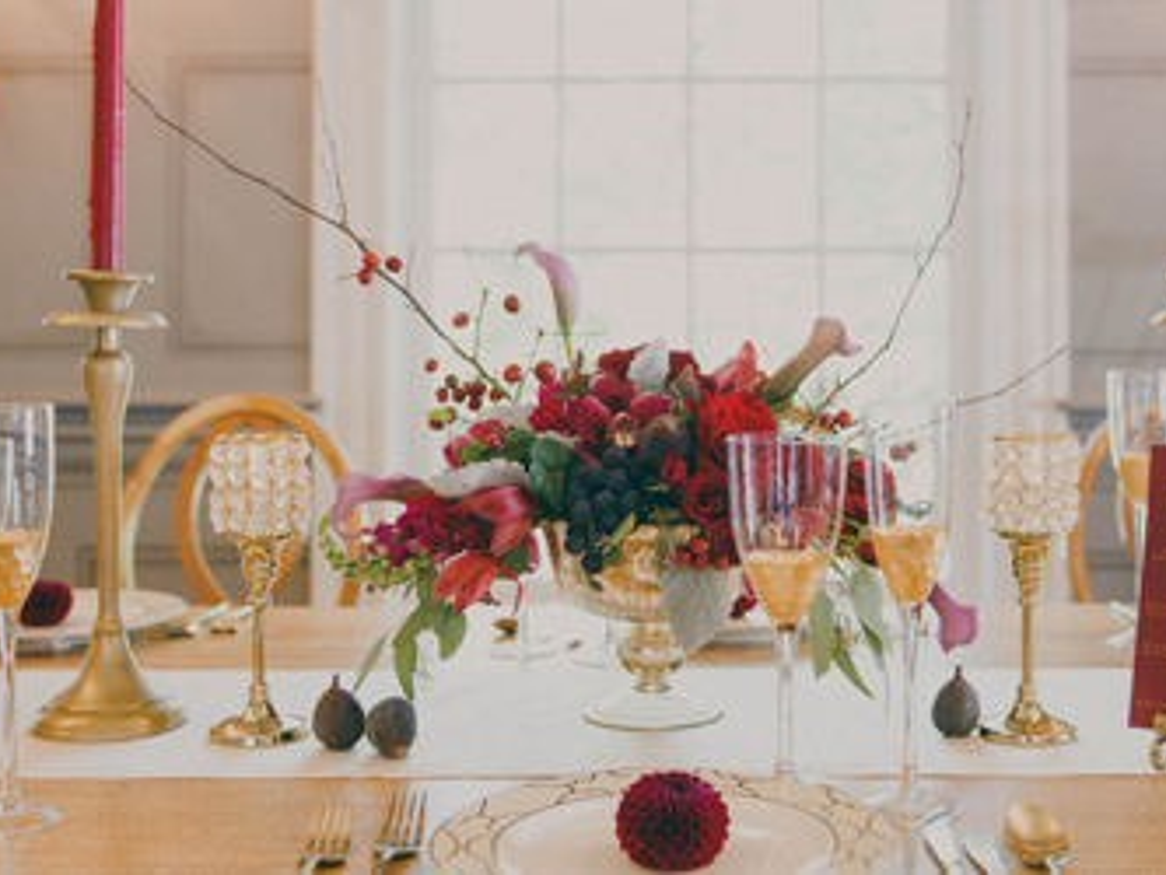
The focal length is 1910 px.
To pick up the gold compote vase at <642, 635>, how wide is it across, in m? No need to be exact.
It's about 0.13 meters across.
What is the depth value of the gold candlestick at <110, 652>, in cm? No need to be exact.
125 centimeters, roughly.
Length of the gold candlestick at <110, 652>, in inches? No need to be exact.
Looks like 12 inches.
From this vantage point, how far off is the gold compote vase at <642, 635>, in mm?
The gold compote vase at <642, 635> sits about 1285 millimeters away.
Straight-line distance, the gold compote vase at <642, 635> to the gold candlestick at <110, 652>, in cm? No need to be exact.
Somewhere around 35 centimeters.
